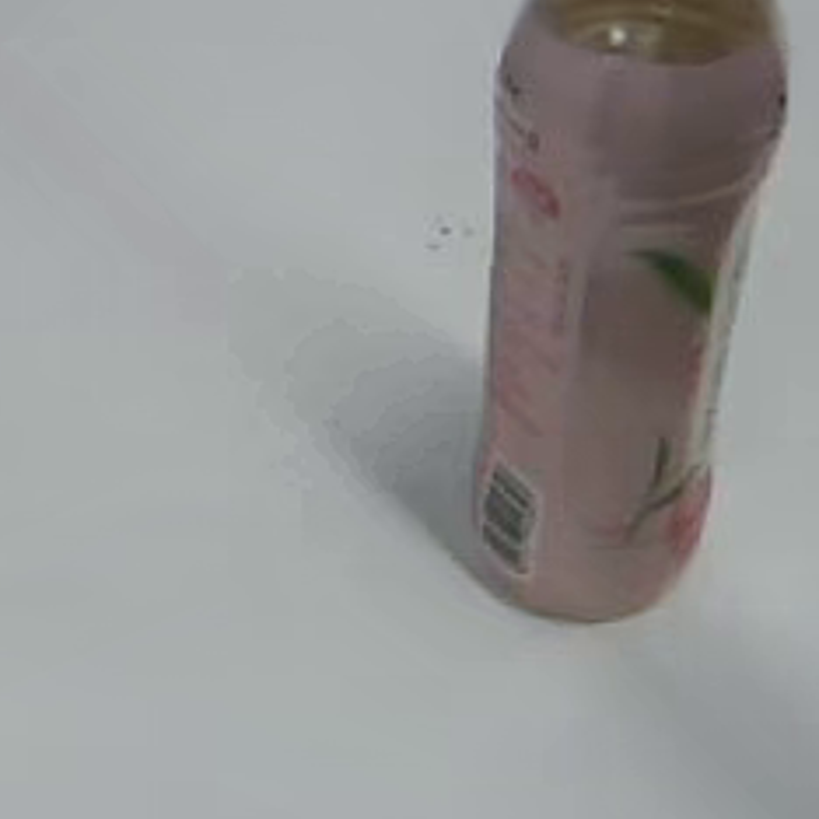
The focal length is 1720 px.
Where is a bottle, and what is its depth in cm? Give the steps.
Position in the image: (624, 239)
Endpoints: (495, 211), (750, 225)
Apparent span = √((750 - 495)² + (225 - 211)²) = 255 px
Physical span ≈ 5.6 cm
Depth = focal length × physical span / apparent span = 1720 × 5.6 / 255 = 37.8 cm
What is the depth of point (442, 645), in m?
0.466
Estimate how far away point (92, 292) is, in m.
0.577
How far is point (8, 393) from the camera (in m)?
0.542
